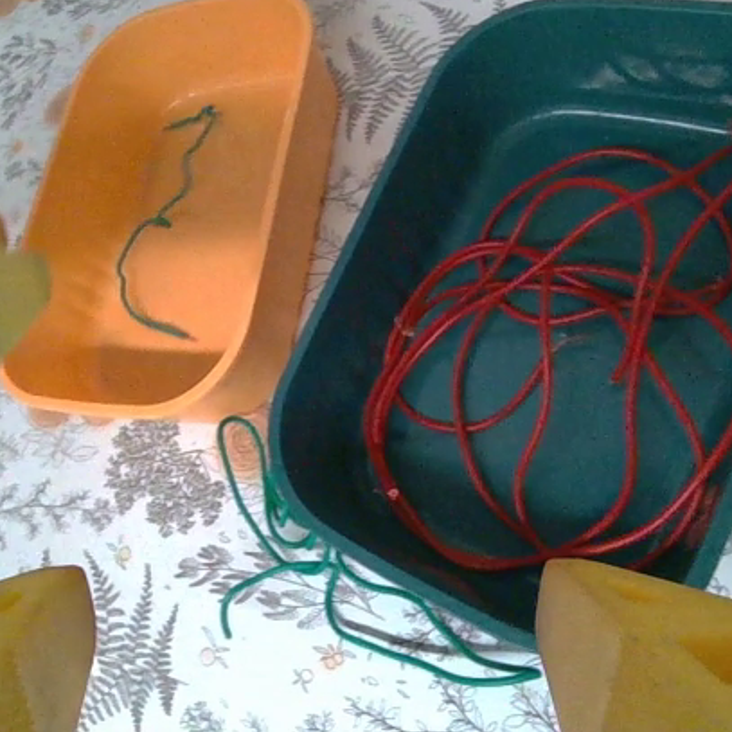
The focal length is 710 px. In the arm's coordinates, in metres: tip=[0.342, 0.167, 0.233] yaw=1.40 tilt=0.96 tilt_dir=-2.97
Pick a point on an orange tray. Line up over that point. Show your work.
Orange tray: at (89, 171)
Where the gripper would land: (556, 634)
Gap right in the image ≈ -0.223 m
Gap up in the image ≈ 0.265 m
Image right, in the arm's axes = (cos(yaw), sin(yaw)) = (cos(1.40), sin(1.40)) = (0.170, 0.985)
Image up, in the arm's axes = (-sin(yaw), cos(yaw)) = (-0.985, 0.170)
Move = gap right * image right + gap up * image up = -0.223 * (0.170, 0.985) + 0.265 * (-0.985, 0.170) = (-0.299, -0.175) m
Target = tip + move = (0.342, 0.167) + (-0.299, -0.175) = (0.043, -0.008) m
Length of the move = sqrt((-0.299)^2 + (-0.175)^2) = 0.346 m
Already lined up (within 0.02 m)? 0.346 >= 0.02, so no
